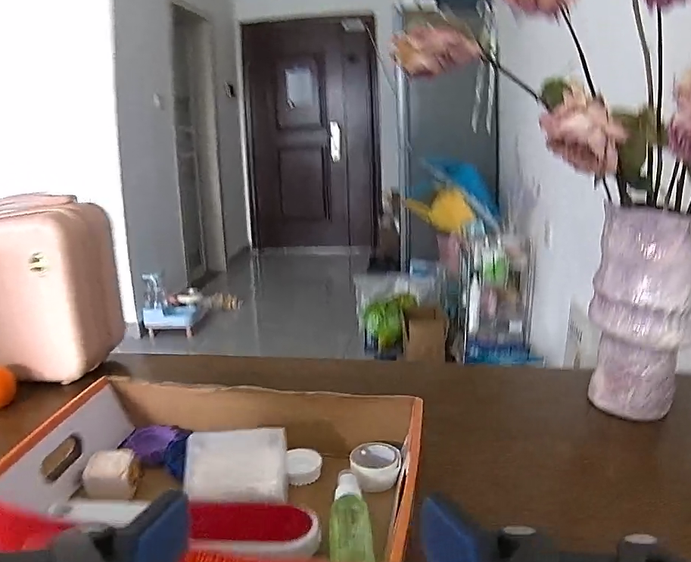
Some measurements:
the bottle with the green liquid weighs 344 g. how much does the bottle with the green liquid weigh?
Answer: the bottle with the green liquid weighs 344 g.
From where the camera stands, is the spot at pixel (546, 284) or the green spray bottle @ (350, 522) closer?
Answer: green spray bottle @ (350, 522)
How far is the spot at pixel (477, 326) from me, looking through this camera? In meters, please. Leave out the unit.
Answer: 2.21
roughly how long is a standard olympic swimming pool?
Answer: 50 metres
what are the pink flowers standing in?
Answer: the pink flowers are in a pale, shiny vase on the table.
Estimate how far from the lens the tape roll @ (373, 463) is. In meters, please. Leave out the unit.
Answer: 0.49
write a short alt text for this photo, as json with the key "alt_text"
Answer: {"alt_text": "a dark table with an open box of small items, a pink case and a vase of flowers, with a brown door in the background"}
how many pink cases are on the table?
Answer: there is one pink case on the table.
